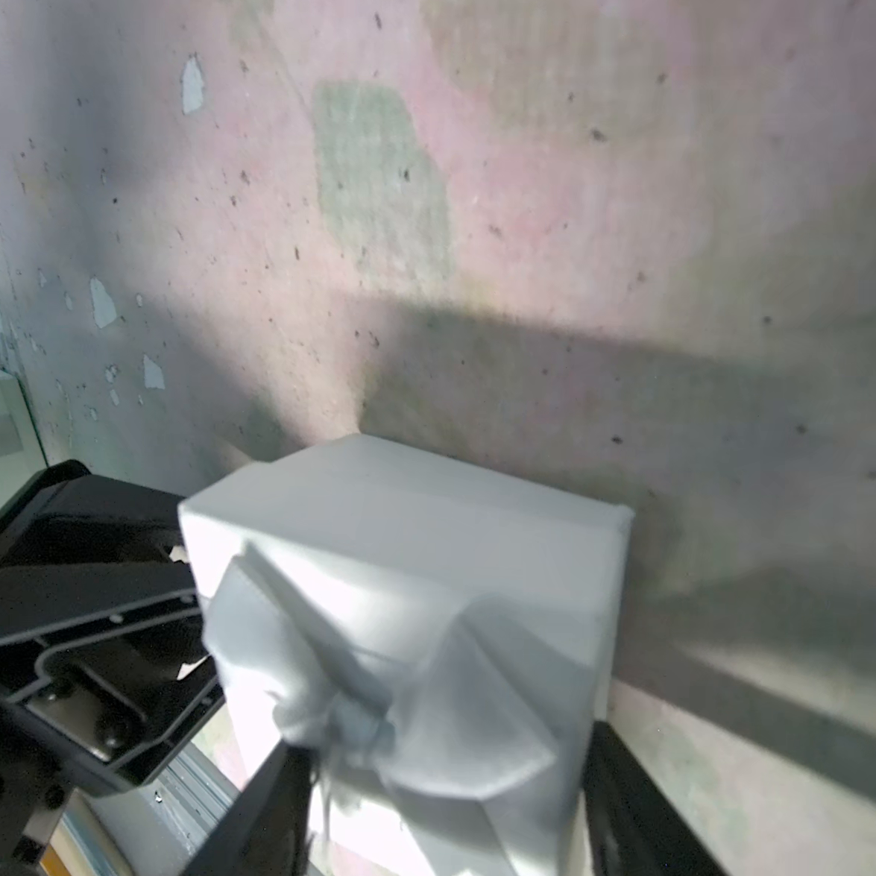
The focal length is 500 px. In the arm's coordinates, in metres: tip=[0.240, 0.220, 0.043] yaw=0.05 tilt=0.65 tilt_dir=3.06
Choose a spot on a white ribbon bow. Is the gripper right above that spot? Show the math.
White ribbon bow: at (468, 715)
Going straight down, the gripper lands at: (437, 744)
Gap right in the image ~ 0.013 m
Gap up in the image ~ 0.023 m
Image right, in the arm's axes = (cos(yaw), sin(yaw)) = (cos(0.05), sin(0.05)) = (0.999, 0.050)
Image up, in the arm's axes = (-sin(yaw), cos(yaw)) = (-0.050, 0.999)
Move = gap right * image right + gap up * image up = 0.013 * (0.999, 0.050) + 0.023 * (-0.050, 0.999) = (0.012, 0.024) m
Target = tip + move = (0.240, 0.220) + (0.012, 0.024) = (0.252, 0.244) m
Length of the move = sqrt(0.012**2 + 0.024**2) = 0.027 m
Lined up (within 0.02 m)? 0.027 >= 0.02, so no
